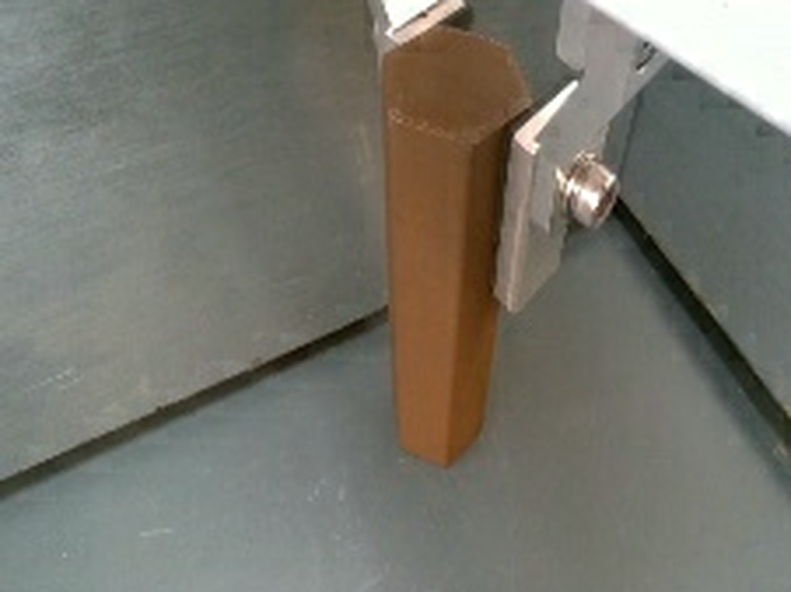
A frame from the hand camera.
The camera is 165 millimeters above the table.
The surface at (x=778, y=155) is 44 millimeters above the table.
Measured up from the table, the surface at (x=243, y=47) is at 68 millimeters.
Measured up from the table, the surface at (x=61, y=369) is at 23 millimeters.
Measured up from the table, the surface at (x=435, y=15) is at 97 millimeters.
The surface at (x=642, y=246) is 0 millimeters above the table.
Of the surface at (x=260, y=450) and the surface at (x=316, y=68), the surface at (x=260, y=450) is lower.
